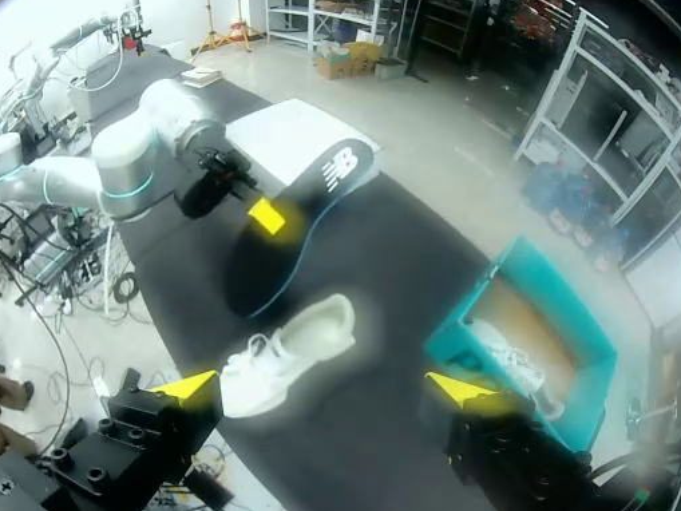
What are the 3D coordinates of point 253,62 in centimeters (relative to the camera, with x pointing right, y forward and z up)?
(-115.6, 313.6, 272.3)

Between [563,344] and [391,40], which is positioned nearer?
[563,344]

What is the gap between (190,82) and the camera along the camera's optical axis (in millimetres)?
1097

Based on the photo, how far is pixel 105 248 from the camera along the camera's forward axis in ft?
4.586

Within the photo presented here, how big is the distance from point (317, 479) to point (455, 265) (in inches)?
21.48

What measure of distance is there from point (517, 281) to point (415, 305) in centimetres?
27.4

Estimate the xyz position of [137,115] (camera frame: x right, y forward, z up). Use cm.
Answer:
(-33.2, 33.8, 24.2)

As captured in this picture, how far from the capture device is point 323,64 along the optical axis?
2.732 m

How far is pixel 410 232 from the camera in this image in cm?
67.5

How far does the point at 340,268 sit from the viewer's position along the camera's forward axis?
1.986 feet

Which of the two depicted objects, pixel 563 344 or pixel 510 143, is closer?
pixel 563 344

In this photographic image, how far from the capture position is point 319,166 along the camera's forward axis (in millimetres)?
330

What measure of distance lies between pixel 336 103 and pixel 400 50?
150.6 centimetres

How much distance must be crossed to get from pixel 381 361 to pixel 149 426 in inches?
19.46

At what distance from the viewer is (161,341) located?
116.6cm

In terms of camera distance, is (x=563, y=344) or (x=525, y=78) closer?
(x=563, y=344)

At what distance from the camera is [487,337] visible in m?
0.477
